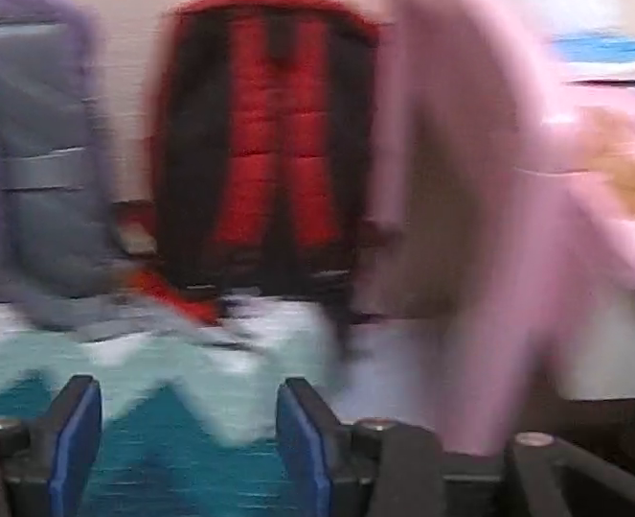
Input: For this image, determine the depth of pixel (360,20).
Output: ~751 mm
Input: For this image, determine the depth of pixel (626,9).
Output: ~598 mm
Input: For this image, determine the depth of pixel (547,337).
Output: ~399 mm
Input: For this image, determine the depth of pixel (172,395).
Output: ~713 mm
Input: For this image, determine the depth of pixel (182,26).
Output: ~738 mm
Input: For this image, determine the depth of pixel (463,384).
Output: ~468 mm
